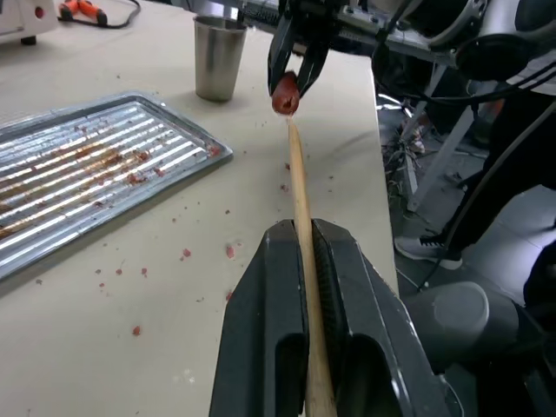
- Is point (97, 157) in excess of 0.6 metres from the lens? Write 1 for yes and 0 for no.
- 0
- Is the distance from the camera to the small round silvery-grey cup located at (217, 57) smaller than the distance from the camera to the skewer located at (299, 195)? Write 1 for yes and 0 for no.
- 0
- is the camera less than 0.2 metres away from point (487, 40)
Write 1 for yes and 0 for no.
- 0
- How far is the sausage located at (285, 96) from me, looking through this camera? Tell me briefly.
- That's 0.243 metres.
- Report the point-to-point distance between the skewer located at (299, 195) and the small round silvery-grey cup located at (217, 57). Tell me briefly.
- I get 0.346 metres.
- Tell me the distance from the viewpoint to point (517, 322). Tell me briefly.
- Around 0.381 metres.
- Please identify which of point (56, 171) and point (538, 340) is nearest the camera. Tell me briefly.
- The nearer one is point (56, 171).
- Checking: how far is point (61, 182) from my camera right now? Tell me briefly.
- I'd estimate 0.262 metres.
